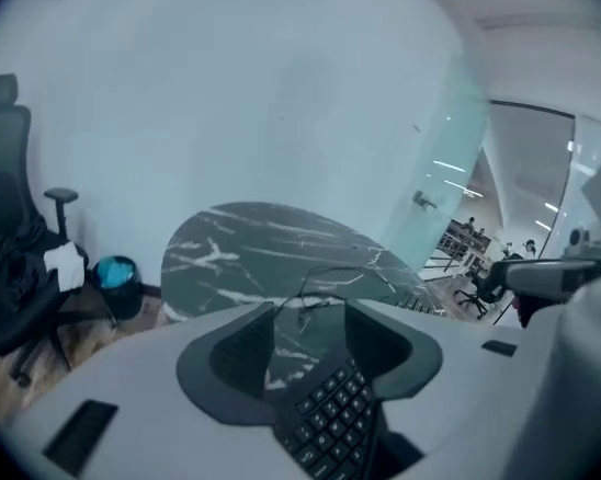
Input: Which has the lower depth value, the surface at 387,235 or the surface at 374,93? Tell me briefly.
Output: That's the surface at 374,93.
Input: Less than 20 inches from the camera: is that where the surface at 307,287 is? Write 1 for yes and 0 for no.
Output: 1
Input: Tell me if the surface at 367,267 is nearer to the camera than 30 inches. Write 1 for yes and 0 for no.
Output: 1
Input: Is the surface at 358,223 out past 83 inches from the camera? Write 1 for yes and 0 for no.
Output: 0
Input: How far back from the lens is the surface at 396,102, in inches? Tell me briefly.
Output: 25.7 inches, roughly.
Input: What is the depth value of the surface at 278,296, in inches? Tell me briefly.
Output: 11.6 inches.
